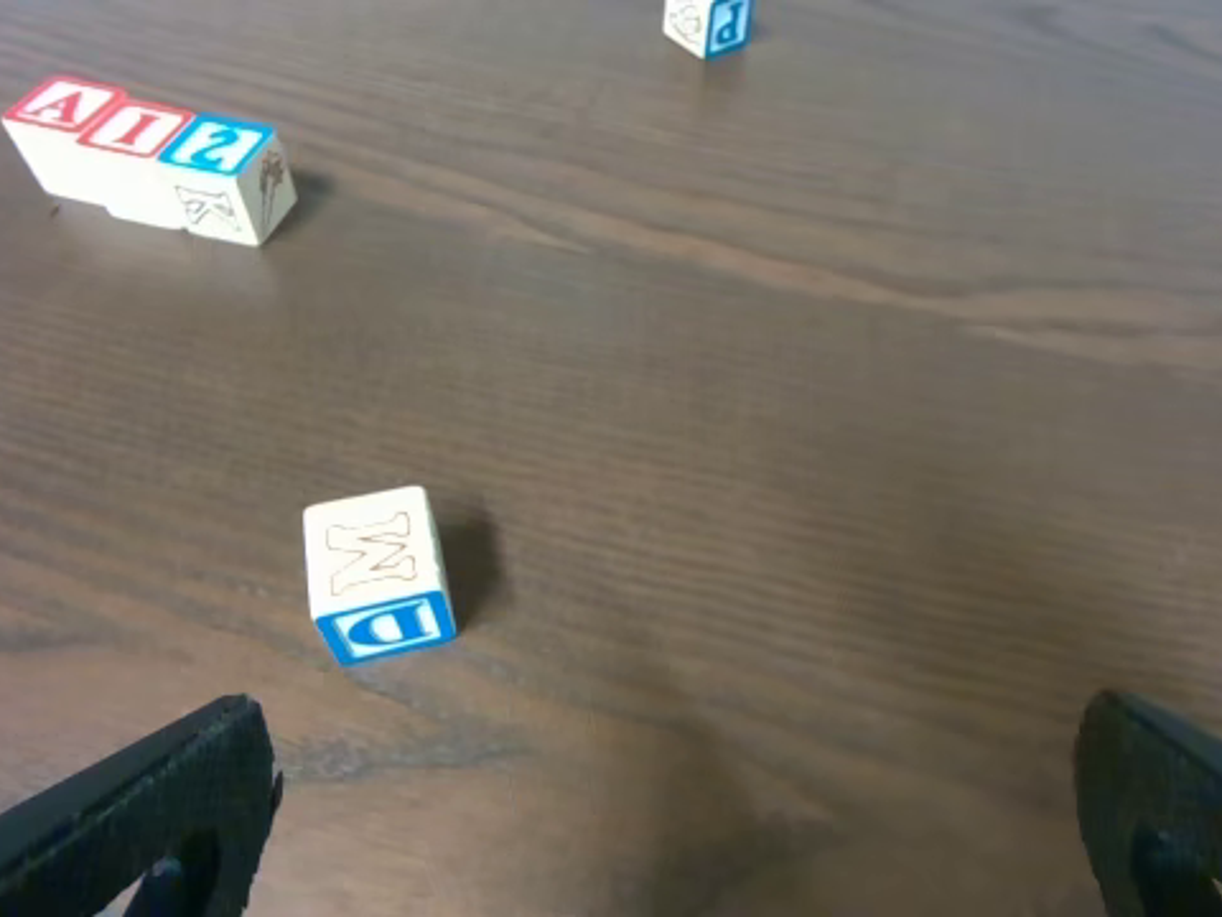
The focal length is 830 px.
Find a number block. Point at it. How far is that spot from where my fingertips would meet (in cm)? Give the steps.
Where the fingertips would meet: pixel (660, 758), depth ≈ 9.5 cm
Number block: pixel (225, 174), depth ≈ 27.3 cm
Ahead = object depth − fingertip depth = 27.3 − 9.5 = 17.8 cm
Right of the fingertips ≈ -14.5 cm
Down from the fingertips ≈ -12.8 cm
Straight-line distance = √(ahead² + right² + down²) = √(17.8² + (-14.5)² + (-12.8)²) = 26.3 cm
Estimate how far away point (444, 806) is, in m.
0.191
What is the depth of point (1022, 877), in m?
0.191
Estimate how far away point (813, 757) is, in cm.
20.4
